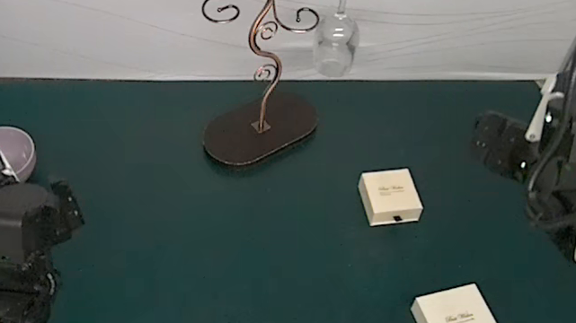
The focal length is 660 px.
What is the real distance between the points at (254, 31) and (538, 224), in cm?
49.0
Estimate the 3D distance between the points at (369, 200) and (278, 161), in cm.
17.4
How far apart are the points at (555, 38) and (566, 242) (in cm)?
69.3
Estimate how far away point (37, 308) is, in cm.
63.4
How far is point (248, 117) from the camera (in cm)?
115.3
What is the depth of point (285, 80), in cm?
106.5
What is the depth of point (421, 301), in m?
0.928
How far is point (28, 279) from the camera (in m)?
0.655
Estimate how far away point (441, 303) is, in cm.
92.5
